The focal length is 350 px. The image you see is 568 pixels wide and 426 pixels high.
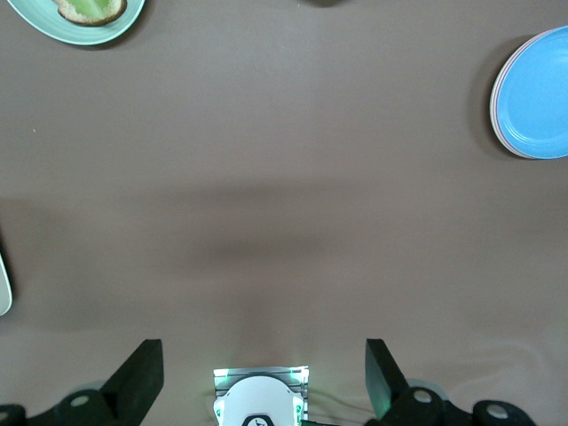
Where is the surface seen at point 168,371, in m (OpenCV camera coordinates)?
(-0.239, 0.311, 0.688)

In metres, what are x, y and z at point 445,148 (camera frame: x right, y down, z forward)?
(0.269, -0.116, 0.582)

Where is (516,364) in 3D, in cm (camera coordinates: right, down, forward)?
(50.2, 32.2, 74.3)

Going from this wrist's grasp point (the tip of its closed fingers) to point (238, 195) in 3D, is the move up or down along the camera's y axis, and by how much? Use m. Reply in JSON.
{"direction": "up", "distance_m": 0.098}

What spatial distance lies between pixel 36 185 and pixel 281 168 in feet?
1.314

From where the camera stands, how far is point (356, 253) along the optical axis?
63.2cm

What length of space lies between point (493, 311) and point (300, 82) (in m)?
0.590

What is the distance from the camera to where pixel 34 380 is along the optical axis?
0.674m

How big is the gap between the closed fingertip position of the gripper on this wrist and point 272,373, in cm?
60.1

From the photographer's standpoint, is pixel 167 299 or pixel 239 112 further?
pixel 167 299

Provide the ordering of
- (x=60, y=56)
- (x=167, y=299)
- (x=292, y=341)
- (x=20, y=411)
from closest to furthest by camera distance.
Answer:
(x=20, y=411)
(x=60, y=56)
(x=167, y=299)
(x=292, y=341)

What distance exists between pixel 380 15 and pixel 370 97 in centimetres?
11.7

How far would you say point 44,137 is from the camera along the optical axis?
0.533 m

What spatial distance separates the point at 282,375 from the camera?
709 mm

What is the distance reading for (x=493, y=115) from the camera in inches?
21.79

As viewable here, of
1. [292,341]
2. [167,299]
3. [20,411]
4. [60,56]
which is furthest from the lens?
[292,341]

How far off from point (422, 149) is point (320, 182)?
0.590 ft

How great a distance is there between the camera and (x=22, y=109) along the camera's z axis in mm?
519

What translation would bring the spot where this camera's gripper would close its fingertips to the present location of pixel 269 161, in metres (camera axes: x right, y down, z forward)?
(-0.018, -0.154, 0.404)

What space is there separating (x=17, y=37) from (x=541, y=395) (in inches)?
47.40

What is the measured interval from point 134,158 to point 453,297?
2.109ft

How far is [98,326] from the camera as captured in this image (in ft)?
2.117

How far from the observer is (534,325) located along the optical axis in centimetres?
71.3

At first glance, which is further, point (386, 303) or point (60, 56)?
point (386, 303)

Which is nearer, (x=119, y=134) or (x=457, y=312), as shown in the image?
(x=119, y=134)

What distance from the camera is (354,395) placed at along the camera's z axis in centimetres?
74.0

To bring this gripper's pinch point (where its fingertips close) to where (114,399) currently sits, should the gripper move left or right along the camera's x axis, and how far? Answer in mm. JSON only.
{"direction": "left", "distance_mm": 47}
